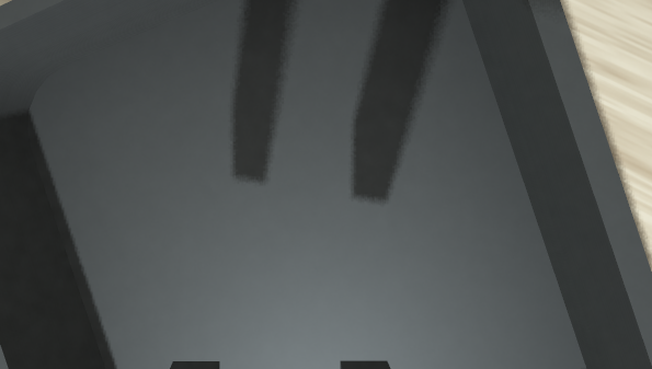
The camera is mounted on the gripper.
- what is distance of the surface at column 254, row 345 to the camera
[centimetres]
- The camera is 15.9 cm from the surface at column 254, row 345.
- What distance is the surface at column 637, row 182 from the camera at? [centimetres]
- I'd say 15.1 cm.
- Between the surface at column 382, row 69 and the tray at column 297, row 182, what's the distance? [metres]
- Around 0.049 m, point to point.
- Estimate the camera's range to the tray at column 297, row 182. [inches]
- That's 6.0 in.
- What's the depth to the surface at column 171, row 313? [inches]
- Estimated at 6.3 in.
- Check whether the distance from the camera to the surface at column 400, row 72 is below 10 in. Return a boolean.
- true
